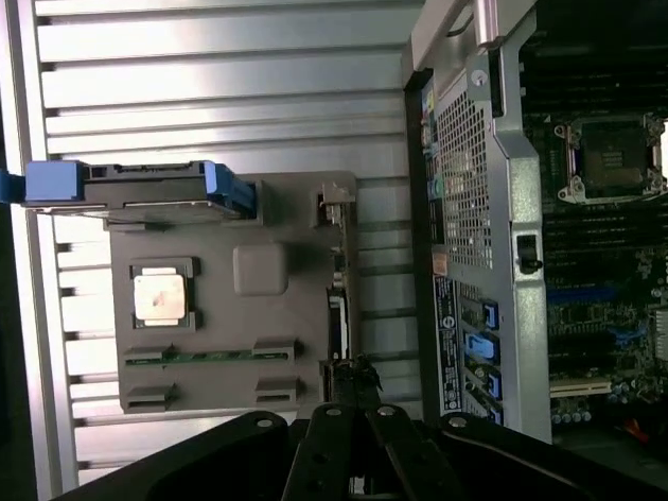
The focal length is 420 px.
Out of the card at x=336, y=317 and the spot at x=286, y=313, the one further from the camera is the spot at x=286, y=313.
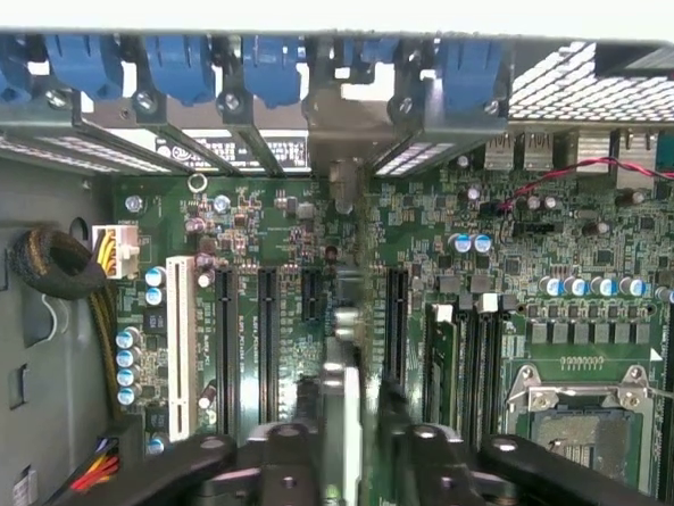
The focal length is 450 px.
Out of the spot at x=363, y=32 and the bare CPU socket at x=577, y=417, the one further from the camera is the bare CPU socket at x=577, y=417.
